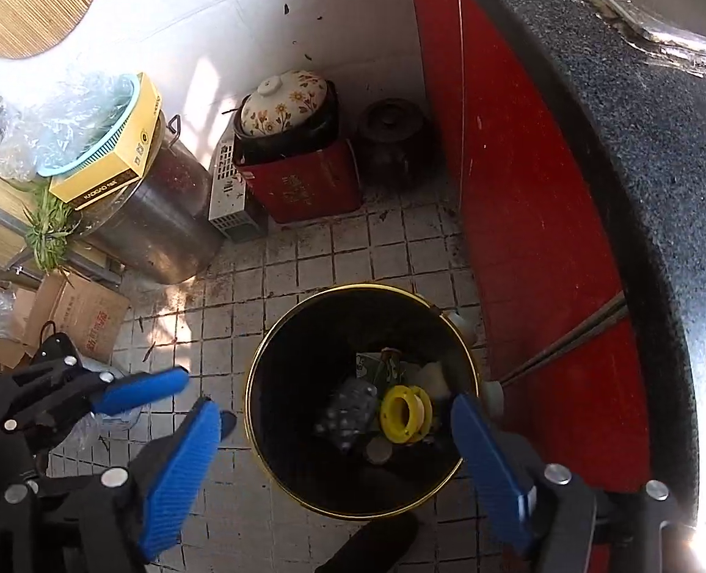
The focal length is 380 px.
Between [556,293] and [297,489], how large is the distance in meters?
0.316

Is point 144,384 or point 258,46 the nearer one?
point 144,384

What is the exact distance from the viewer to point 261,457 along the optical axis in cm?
35.1

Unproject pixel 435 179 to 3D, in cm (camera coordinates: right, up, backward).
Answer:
(23.3, 30.2, -100.8)

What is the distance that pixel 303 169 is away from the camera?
0.837 metres

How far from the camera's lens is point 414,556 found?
26.67 inches

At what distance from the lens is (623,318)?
0.566ft

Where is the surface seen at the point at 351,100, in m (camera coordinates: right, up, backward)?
(-0.001, 0.523, -0.958)

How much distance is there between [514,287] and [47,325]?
1.190 meters

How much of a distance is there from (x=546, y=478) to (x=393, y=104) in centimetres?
96.7

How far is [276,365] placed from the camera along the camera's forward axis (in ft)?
1.394

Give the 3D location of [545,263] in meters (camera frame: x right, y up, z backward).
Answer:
(0.174, 0.022, -0.306)

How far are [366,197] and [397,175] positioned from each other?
145mm

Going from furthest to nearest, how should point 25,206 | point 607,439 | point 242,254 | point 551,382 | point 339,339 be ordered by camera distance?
point 242,254, point 25,206, point 339,339, point 551,382, point 607,439

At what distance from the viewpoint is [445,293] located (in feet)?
2.936

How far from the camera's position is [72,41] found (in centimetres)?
57.4

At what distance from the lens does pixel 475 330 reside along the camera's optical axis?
2.730 ft

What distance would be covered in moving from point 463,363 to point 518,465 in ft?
0.999

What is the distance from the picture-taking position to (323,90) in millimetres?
786

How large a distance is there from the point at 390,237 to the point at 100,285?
0.913 meters

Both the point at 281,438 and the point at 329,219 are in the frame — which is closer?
the point at 281,438

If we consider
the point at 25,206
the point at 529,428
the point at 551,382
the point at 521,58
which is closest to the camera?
the point at 521,58

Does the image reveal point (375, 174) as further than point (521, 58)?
Yes
